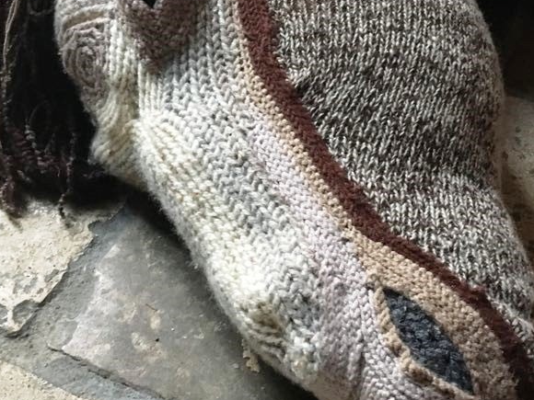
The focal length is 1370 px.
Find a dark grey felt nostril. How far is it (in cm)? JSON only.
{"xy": [428, 341], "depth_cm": 83.3}
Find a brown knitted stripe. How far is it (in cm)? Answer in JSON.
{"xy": [302, 120], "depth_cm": 90.4}
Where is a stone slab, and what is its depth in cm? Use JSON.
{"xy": [175, 337], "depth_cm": 99.3}
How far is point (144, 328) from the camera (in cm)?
99.8
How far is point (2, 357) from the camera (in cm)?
97.5
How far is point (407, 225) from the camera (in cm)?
87.7
